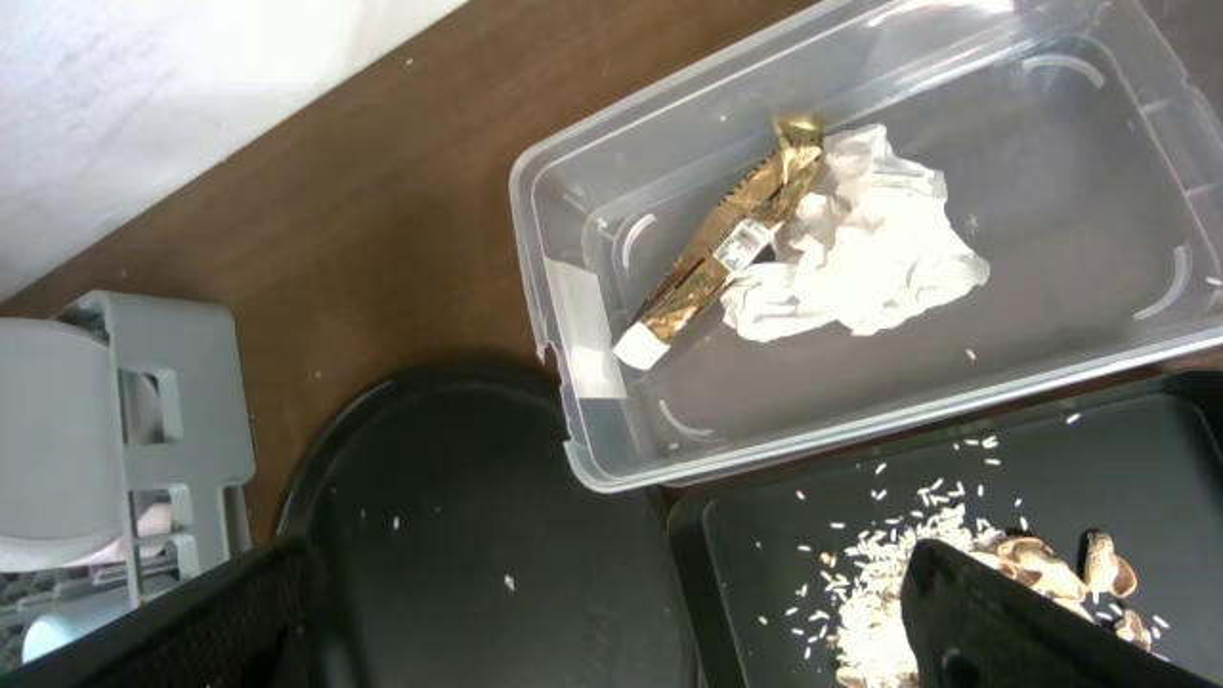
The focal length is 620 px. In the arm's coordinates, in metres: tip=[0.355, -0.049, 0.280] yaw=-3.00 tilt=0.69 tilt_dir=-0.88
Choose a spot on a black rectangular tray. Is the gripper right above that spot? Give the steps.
Black rectangular tray: pixel (1115, 471)
Going straight down, the gripper lands at: (802, 470)
Error right in the image ~ 0.146 m
Error up in the image ~ 0.004 m
Image right, in the arm's axes = (cos(yaw), sin(yaw)) = (cos(-3.00), sin(-3.00)) = (-0.990, -0.141)
Image up, in the arm's axes = (-sin(yaw), cos(yaw)) = (0.141, -0.990)
Move = error right * image right + error up * image up = 0.146 * (-0.990, -0.141) + 0.004 * (0.141, -0.990) = (-0.144, -0.025) m
Goal = tip + move = (0.355, -0.049) + (-0.144, -0.025) = (0.211, -0.074) m
Distance to move = sqrt((-0.144)**2 + (-0.025)**2) = 0.146 m
Lined up (within 0.02 m)? 0.146 >= 0.02, so no
